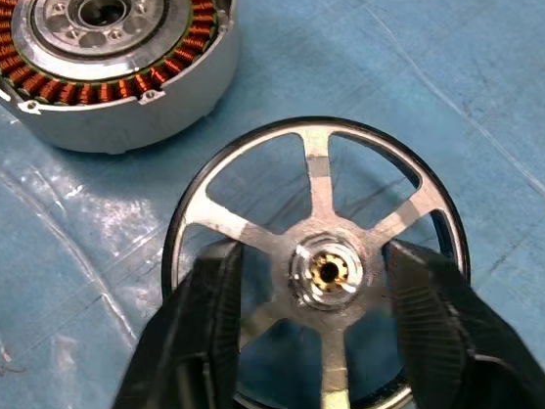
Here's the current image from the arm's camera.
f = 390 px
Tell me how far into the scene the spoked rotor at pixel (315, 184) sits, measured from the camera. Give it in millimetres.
102 millimetres
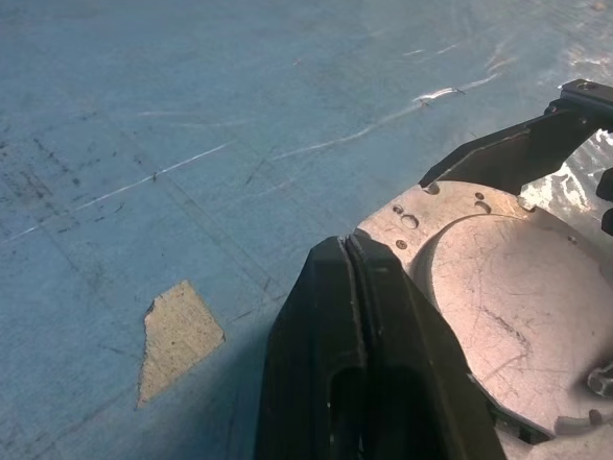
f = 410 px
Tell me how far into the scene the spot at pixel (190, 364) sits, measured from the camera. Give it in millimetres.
112 millimetres
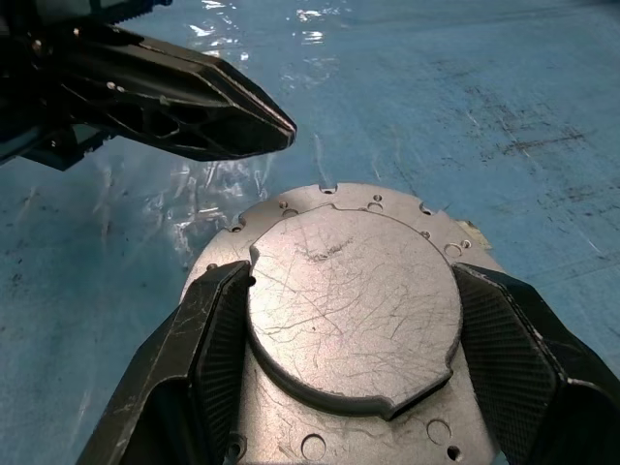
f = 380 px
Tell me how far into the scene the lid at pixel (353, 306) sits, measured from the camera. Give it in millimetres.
91 millimetres
